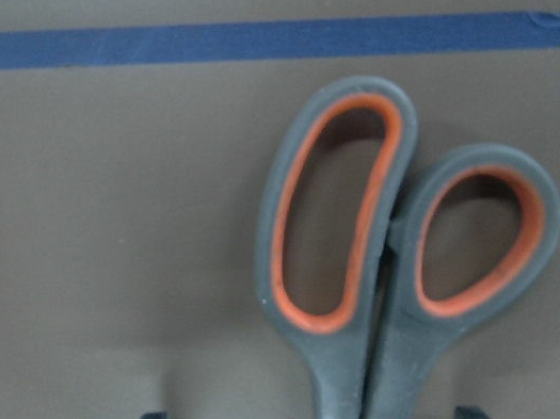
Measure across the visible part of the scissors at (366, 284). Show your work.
Actual size ≈ 6.5 cm
Edge pixels: (260, 208), (450, 344)
Size in pixels = √((450 - 260)² + (344 - 208)²) = 234 px
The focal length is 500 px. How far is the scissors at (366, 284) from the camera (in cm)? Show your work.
Distance = focal length · actual size / size in pixels = 500 · 6.5 / 234 = 13.9 cm
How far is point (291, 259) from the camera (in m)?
0.144
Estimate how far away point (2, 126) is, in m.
0.140
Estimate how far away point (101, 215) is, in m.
0.143
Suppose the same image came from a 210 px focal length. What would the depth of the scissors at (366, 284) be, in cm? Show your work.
Distance = focal length · actual size / size in pixels = 210 · 6.5 / 234 = 5.8 cm
